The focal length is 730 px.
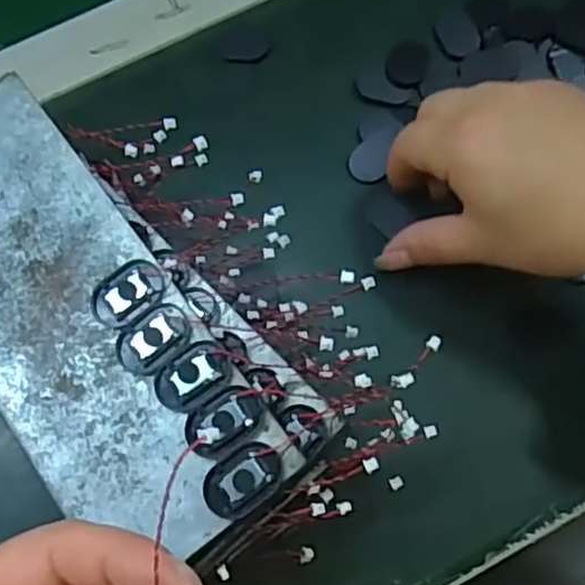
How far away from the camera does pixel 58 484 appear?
0.257m

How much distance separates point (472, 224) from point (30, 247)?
176 mm

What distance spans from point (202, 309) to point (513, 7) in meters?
0.247

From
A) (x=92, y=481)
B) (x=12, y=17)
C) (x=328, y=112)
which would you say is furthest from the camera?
(x=12, y=17)

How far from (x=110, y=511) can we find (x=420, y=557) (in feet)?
0.443

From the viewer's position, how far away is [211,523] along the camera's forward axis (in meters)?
0.249

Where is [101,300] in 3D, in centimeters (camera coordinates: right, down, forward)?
(-7.1, 0.3, 26.9)

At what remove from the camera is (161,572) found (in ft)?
0.566

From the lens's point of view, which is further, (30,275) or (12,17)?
(12,17)

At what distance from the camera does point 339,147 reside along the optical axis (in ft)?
1.204

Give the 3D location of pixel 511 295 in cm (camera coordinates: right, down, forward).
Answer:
(10.0, 0.1, 33.8)

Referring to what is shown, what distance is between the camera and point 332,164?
365mm

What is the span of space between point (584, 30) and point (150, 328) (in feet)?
0.921

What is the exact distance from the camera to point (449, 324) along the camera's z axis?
338 mm

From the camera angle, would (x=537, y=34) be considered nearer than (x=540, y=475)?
No

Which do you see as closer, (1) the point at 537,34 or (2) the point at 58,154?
(2) the point at 58,154

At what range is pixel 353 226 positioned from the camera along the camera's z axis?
1.167ft

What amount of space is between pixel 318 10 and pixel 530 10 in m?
0.112

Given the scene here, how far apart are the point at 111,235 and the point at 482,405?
7.07 inches

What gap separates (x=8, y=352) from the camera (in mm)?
271

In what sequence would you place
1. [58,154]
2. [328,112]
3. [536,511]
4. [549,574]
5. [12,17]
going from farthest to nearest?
[549,574] → [12,17] → [328,112] → [536,511] → [58,154]

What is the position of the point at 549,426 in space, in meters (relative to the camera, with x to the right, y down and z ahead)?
(0.113, 0.059, 0.327)

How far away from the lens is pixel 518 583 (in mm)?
514
